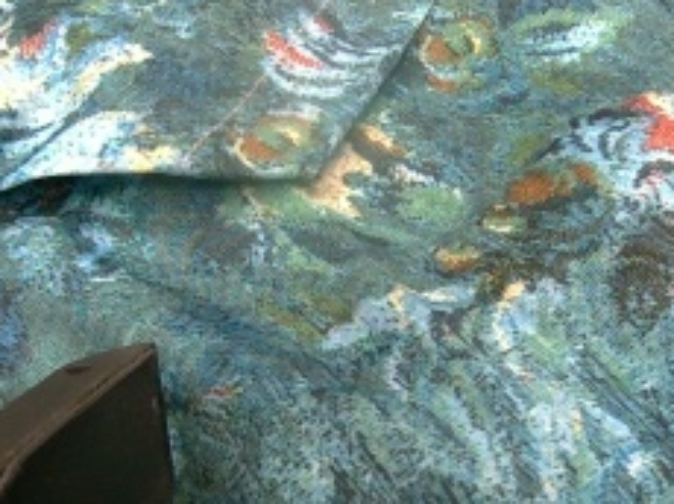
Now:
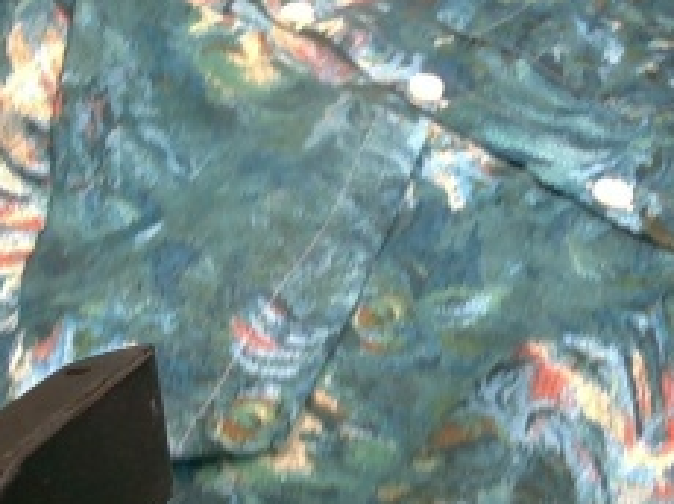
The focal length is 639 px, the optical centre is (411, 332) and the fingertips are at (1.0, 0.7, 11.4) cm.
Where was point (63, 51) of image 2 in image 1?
out of view
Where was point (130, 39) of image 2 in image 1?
out of view
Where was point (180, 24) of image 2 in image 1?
out of view
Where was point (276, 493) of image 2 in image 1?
[313, 226]
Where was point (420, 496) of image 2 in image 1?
[492, 267]
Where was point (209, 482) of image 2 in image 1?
[233, 216]
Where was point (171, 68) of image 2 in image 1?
out of view
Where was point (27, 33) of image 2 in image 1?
out of view
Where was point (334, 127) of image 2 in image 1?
out of view
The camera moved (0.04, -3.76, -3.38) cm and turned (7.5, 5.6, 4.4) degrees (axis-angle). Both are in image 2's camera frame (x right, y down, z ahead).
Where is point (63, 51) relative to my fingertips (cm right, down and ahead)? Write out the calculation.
Same point in image 1: out of view, so can't triangulate
Depth ≈ 18.4 cm
Right of the camera ≈ -10.2 cm
Down from the camera ≈ -8.2 cm
From the fingertips = (right, down, depth) − fingertips = (-10.2, -8.2, 18.4) − (1.0, 0.7, 11.4) = (-11.2, -8.9, 7.0) cm
Would closing now pinch that exact spot? no
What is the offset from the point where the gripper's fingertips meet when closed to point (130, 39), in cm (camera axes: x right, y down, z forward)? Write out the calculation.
Same point in image 1: out of view, so can't triangulate
Depth ≈ 19.1 cm
Right of the camera ≈ -8.5 cm
Down from the camera ≈ -8.9 cm
From the fingertips = (right, down, depth) − fingertips = (-8.5, -8.9, 19.1) − (1.0, 0.7, 11.4) = (-9.5, -9.6, 7.7) cm
Would closing now pinch that exact spot? no
